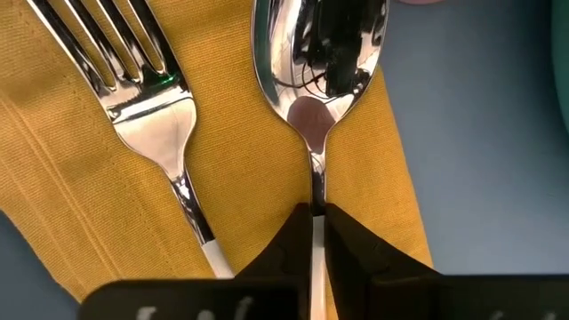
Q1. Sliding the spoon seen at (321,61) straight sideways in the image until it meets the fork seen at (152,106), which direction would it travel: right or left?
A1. left

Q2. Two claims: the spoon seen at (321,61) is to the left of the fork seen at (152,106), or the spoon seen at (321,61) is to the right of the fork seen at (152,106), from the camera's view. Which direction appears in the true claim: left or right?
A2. right

